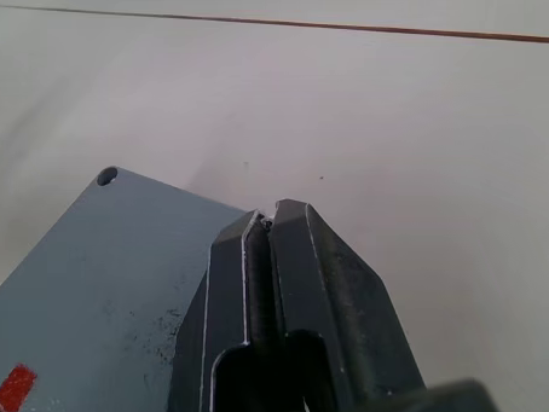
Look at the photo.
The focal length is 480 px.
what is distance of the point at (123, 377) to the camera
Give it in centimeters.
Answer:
9.5
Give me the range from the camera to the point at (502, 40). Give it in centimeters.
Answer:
22.3
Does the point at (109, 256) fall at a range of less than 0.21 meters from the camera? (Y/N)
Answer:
Y
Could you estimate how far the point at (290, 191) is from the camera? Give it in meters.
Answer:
0.178
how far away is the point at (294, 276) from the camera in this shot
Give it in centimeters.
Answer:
7.1
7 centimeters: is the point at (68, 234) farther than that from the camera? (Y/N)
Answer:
Y
